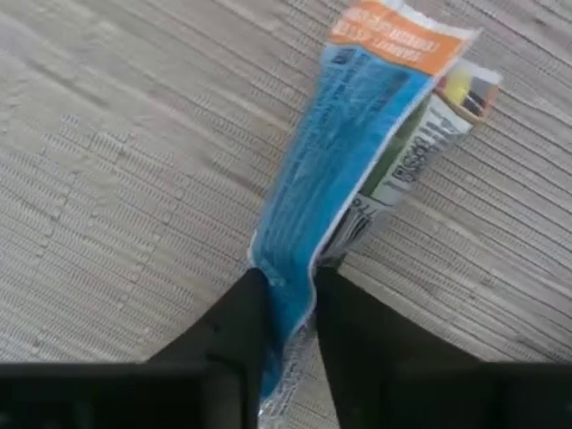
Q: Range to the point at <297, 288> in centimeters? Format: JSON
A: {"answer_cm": 9.7}
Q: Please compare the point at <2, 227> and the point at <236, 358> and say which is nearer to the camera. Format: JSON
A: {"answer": "point at <236, 358>"}
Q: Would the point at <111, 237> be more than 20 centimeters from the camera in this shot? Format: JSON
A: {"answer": false}
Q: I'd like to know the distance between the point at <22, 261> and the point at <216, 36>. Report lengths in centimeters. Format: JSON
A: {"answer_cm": 9.7}
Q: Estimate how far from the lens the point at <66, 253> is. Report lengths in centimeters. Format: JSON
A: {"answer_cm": 12.1}
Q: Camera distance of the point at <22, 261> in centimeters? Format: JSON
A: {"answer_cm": 12.2}
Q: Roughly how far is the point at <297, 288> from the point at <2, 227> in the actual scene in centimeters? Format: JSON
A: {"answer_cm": 9.9}
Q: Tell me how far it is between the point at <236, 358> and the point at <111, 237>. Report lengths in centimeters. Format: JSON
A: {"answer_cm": 7.8}
